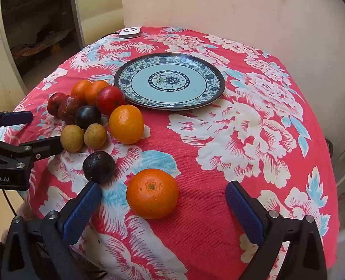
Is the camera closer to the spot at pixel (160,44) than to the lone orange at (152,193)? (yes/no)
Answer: No
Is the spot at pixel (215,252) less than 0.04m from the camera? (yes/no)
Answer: No
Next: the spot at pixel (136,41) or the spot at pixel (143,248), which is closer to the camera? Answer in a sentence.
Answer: The spot at pixel (136,41) and the spot at pixel (143,248) differ in depth, and the closer of them is the spot at pixel (143,248).
